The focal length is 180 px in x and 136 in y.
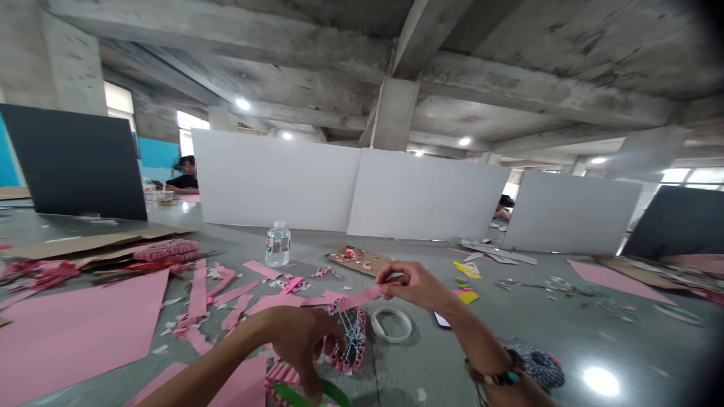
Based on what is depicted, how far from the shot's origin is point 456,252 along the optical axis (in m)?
0.932

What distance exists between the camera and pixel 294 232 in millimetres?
989

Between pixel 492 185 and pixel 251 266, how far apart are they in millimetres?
1236

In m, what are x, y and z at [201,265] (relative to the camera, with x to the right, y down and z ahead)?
(-0.544, 0.279, 0.591)

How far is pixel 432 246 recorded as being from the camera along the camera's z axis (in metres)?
0.982

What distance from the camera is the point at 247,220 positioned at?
3.326 ft

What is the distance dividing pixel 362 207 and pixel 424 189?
1.152 feet

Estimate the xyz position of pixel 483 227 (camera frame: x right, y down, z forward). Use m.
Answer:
(0.741, 0.202, 1.111)

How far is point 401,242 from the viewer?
3.294 ft

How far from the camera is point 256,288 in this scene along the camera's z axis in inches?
19.39

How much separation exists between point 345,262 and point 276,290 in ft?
0.832

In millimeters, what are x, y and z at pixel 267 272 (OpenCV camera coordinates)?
(-315, 299, 574)

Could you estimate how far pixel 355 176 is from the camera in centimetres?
88.5

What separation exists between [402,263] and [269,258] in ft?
1.740

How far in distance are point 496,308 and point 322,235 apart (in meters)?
0.793

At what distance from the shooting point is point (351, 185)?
2.958 feet

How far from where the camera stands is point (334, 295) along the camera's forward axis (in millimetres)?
489

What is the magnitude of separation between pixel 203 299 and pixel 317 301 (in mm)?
276
